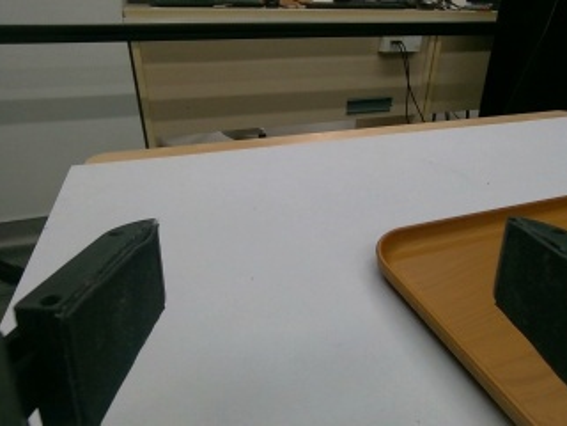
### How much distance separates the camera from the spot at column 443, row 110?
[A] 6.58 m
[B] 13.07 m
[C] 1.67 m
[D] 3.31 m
[C]

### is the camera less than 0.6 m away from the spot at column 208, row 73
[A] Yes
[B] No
[B]

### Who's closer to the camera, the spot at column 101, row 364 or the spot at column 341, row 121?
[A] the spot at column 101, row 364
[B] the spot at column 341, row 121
[A]

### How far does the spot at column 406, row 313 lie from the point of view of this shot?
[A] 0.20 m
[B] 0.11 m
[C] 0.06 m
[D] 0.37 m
[A]

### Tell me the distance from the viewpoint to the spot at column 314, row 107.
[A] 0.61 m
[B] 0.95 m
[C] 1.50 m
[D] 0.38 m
[C]

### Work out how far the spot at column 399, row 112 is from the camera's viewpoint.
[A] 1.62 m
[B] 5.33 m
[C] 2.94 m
[A]

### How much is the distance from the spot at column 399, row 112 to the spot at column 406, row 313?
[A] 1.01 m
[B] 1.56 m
[B]

